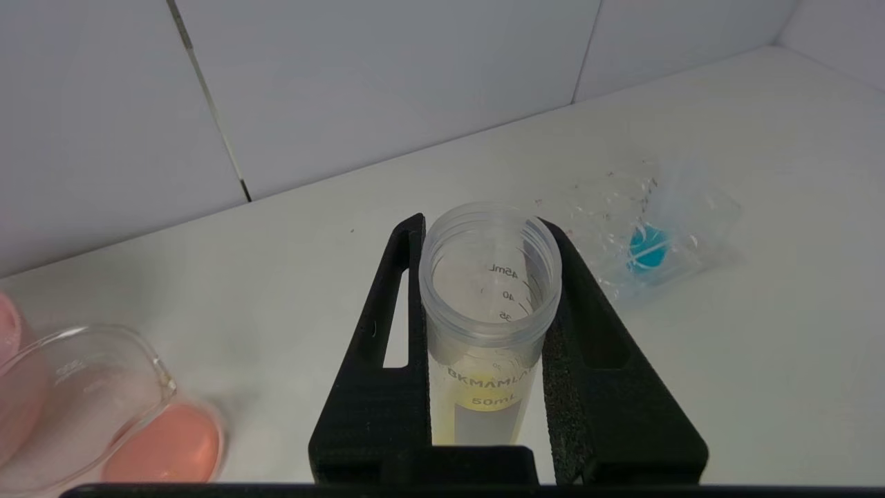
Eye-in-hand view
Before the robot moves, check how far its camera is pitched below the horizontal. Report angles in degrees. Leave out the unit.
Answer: 51
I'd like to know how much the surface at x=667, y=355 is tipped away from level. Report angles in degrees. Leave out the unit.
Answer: 0
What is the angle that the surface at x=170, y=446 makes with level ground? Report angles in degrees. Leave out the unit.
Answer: 1
